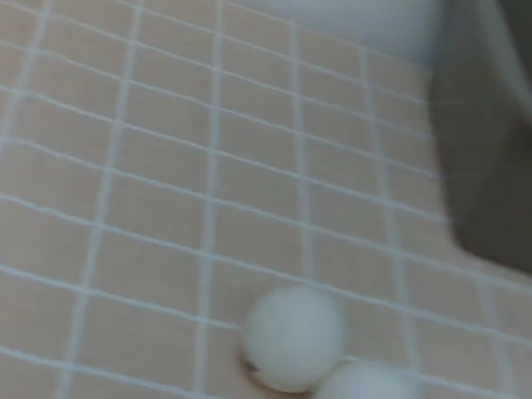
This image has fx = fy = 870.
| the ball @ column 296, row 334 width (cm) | 3.6 |
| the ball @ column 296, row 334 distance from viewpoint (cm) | 30.2 |
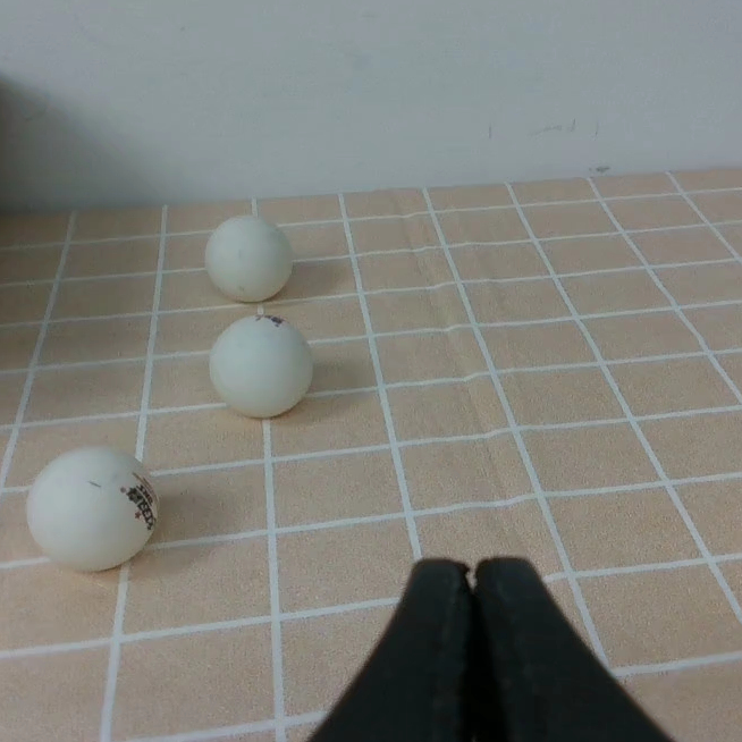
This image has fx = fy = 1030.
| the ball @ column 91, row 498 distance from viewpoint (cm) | 31.6 |
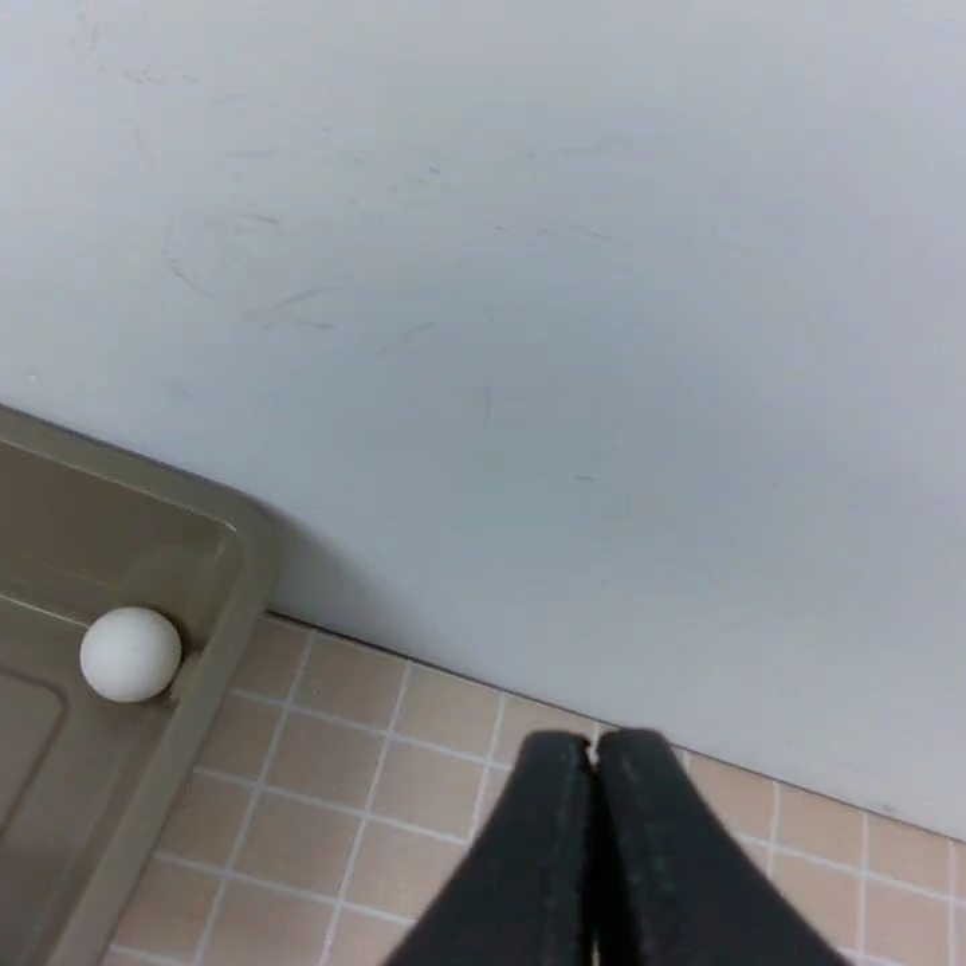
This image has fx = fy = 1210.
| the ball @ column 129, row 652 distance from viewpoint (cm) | 50.1 |
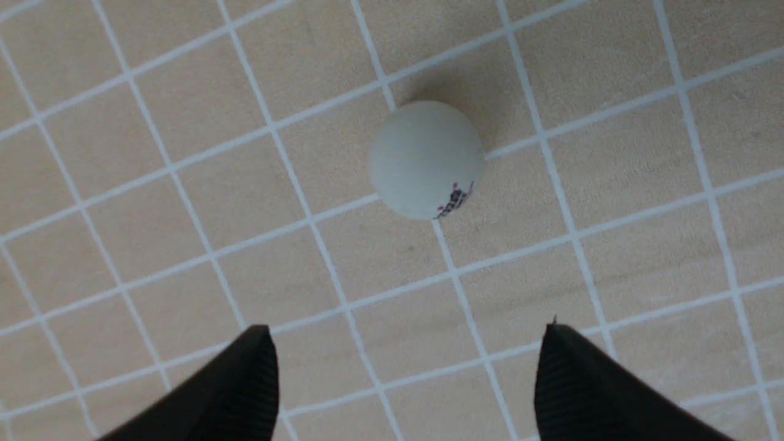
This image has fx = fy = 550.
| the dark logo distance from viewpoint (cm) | 17.6 |
